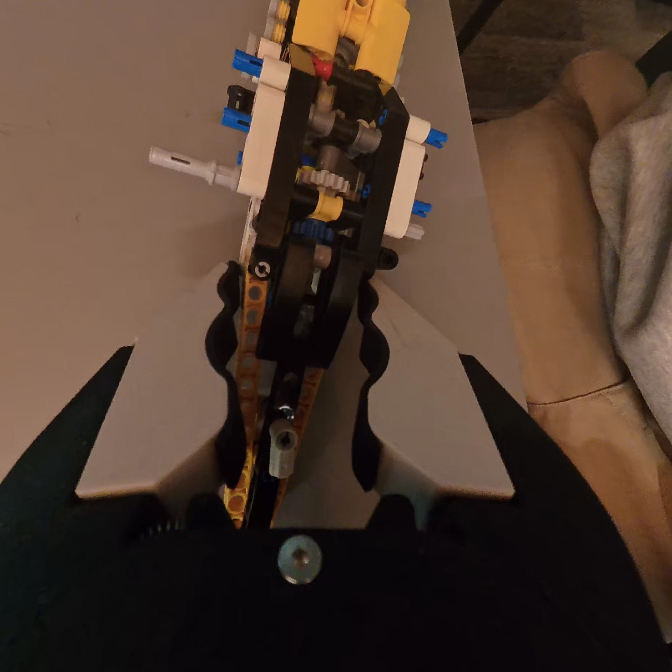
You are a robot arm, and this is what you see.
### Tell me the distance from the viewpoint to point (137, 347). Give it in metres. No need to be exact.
0.09

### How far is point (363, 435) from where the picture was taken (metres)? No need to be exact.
0.08

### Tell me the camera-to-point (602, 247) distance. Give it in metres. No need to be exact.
0.24

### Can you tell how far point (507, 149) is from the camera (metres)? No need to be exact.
0.27

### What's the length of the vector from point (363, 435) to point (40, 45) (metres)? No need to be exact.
0.20

